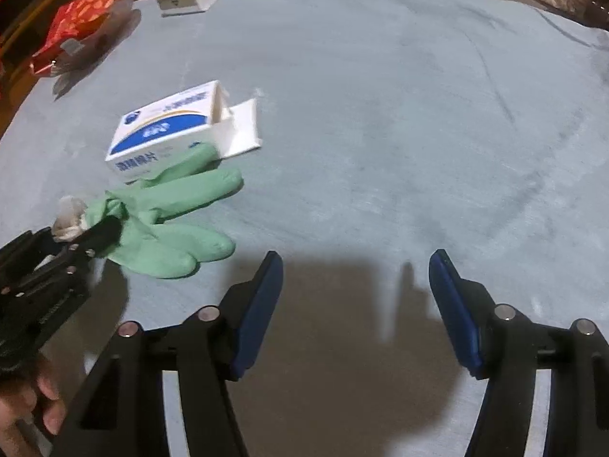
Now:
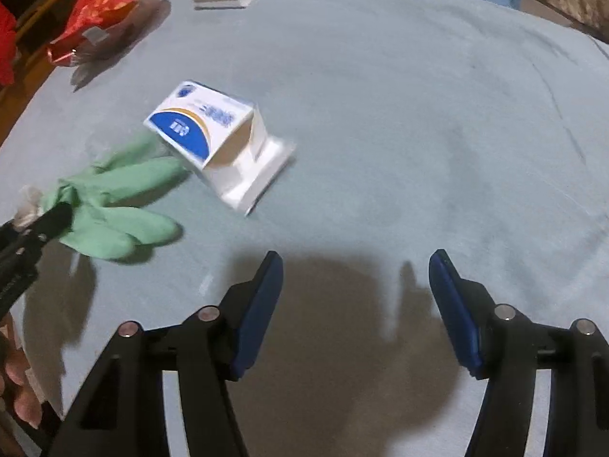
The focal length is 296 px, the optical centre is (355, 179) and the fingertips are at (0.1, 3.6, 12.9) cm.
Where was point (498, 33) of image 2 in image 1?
[430, 11]
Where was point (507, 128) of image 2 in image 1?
[429, 97]
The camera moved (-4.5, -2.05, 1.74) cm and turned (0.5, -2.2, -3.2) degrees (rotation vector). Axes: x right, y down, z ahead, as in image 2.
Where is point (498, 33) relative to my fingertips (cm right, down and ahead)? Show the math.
Same point in image 1: (430, 11)
Lens distortion: too large to triangulate
Depth ≈ 25.4 cm
Right of the camera ≈ 14.8 cm
Down from the camera ≈ -15.1 cm
From the fingertips = (right, down, depth) − fingertips = (14.8, -15.1, 25.4) − (0.1, 3.6, 12.9) = (14.7, -18.7, 12.5) cm
Would the fingertips close on that exact spot? no
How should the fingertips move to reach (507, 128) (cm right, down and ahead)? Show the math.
Same point in image 1: (429, 97)
Lens distortion: too large to triangulate
Depth ≈ 19.7 cm
Right of the camera ≈ 11.3 cm
Down from the camera ≈ -3.7 cm
From the fingertips = (right, down, depth) − fingertips = (11.3, -3.7, 19.7) − (0.1, 3.6, 12.9) = (11.2, -7.3, 6.8) cm
Would the fingertips close on that exact spot? no
